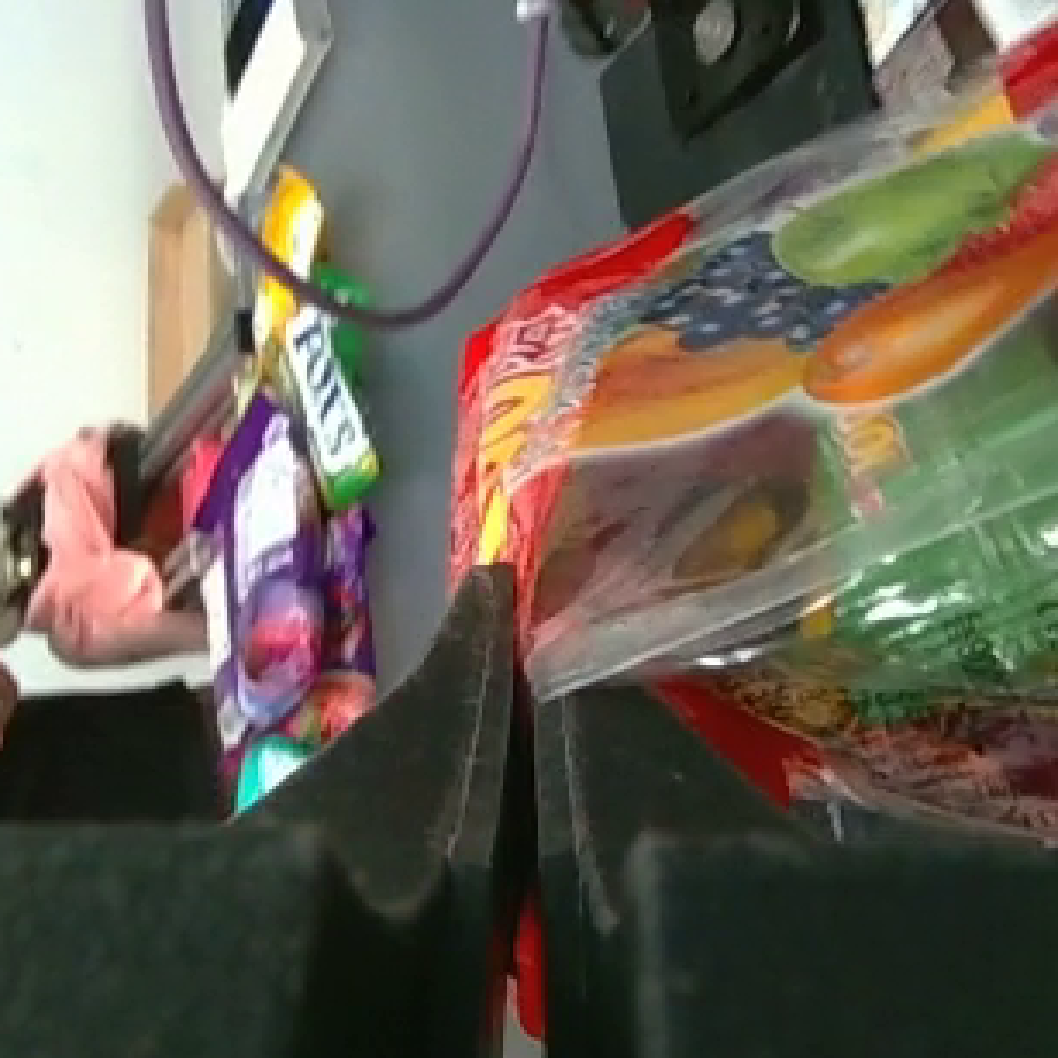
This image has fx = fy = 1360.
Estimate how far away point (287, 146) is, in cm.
83.1
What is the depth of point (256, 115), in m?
0.84
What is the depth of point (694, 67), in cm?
44.8
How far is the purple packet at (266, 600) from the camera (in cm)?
72.7
